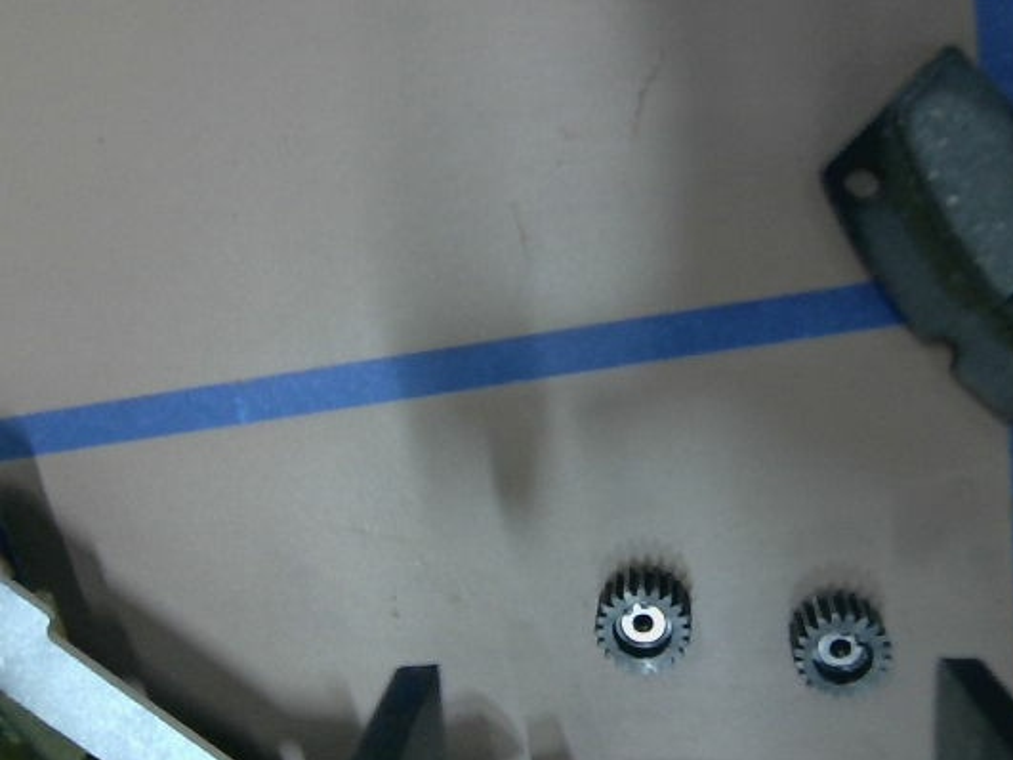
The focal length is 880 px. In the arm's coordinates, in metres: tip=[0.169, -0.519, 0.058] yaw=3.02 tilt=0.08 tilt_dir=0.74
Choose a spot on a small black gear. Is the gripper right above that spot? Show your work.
Small black gear: at (641, 625)
Spot straight below the gripper: (681, 591)
Gap right in the image ~ -0.010 m
Gap up in the image ~ -0.009 m
Image right, in the arm's axes = (cos(yaw), sin(yaw)) = (cos(3.02), sin(3.02)) = (-0.993, 0.121)
Image up, in the arm's axes = (-sin(yaw), cos(yaw)) = (-0.121, -0.993)
Move = gap right * image right + gap up * image up = -0.010 * (-0.993, 0.121) + (-0.009) * (-0.121, -0.993) = (0.011, 0.008) m
New position = tip + move = (0.169, -0.519) + (0.011, 0.008) = (0.180, -0.511) m
Distance to move = sqrt(0.011**2 + 0.008**2) = 0.014 m
Lined up (within 0.02 m)? 0.014 < 0.02, so yes
